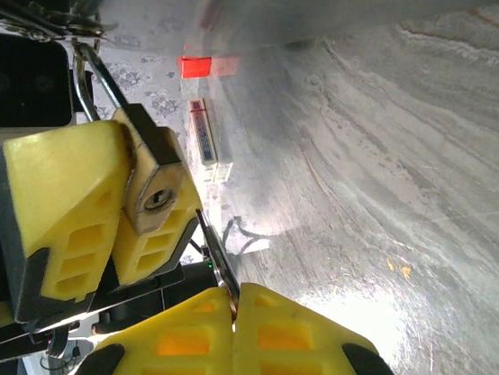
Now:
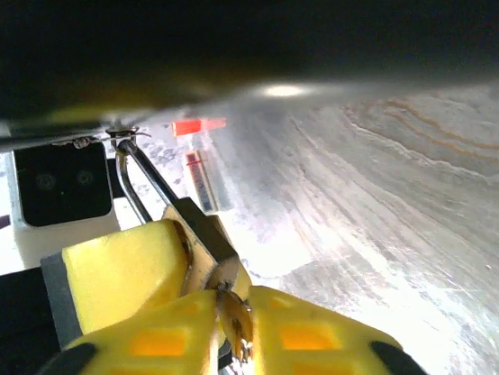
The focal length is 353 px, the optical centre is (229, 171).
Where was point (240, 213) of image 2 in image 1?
[245, 160]
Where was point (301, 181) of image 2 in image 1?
[323, 112]
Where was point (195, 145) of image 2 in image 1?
[201, 92]
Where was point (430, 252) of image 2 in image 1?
[482, 171]
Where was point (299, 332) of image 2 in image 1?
moved
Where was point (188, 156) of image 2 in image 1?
[192, 103]
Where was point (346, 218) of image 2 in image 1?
[374, 147]
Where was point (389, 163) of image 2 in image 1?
[445, 71]
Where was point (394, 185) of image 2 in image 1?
[447, 97]
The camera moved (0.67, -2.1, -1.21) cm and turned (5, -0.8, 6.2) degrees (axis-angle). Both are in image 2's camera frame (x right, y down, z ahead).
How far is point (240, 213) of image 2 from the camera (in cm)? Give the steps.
Same point in image 1: (245, 160)
Lens distortion: small
Without the rotation = (245, 160) rotated by (-5, 0.8, -6.2) degrees = (250, 189)
Shift in y = 189 − 213 = -24 px
Pixels from centre = 189 − 171 = 18 px
Depth = (focal length × move down − pixels from centre × move ahead) / shift = (353 × (-2.1) − 18 × (-1.21)) / (-24) = (-741.3 − (-21.78)) / (-24) = -719.52 / (-24) = 30.0 cm
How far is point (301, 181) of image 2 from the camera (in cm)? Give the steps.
Same point in image 1: (323, 112)
Lens distortion: small
Without the rotation = (323, 112) rotated by (-5, 0.8, -6.2) degrees = (322, 133)
Shift in y = 133 − 181 = -48 px
Pixels from centre = 133 − 171 = -38 px
Depth = (focal length × move down − pixels from centre × move ahead) / shift = (353 × (-2.1) − (-38) × (-1.21)) / (-48) = (-741.3 − 45.98) / (-48) = -787.28 / (-48) = 16.4 cm
